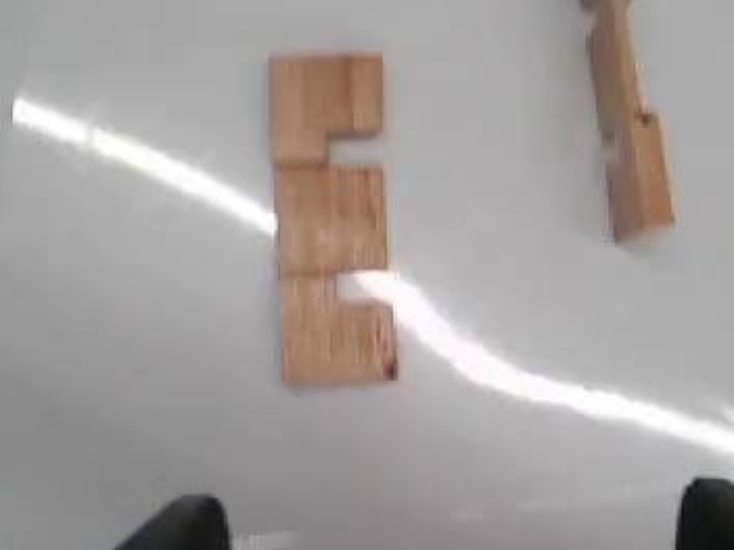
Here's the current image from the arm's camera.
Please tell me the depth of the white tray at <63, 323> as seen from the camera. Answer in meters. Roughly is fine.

0.23

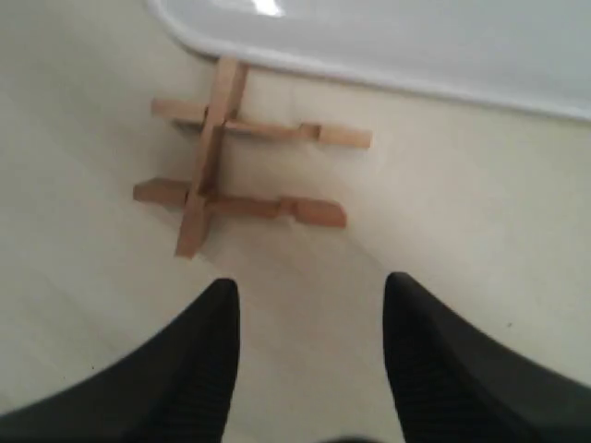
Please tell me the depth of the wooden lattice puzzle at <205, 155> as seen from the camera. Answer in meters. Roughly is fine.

0.16

